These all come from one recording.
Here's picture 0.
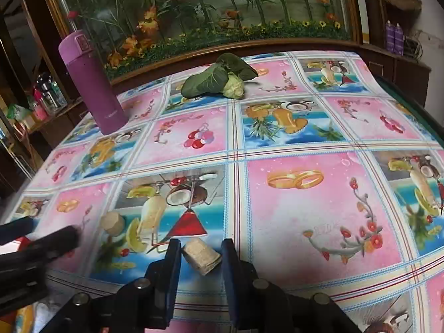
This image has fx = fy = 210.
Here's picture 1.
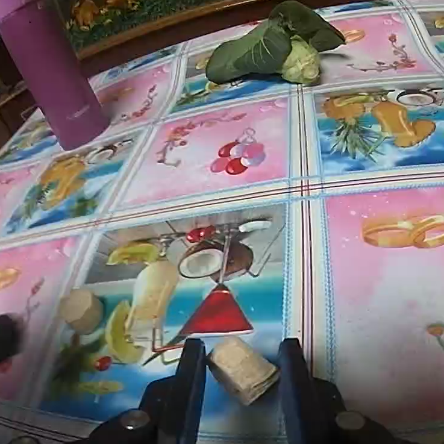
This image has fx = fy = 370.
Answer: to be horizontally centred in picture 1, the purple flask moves right.
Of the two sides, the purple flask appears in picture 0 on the left.
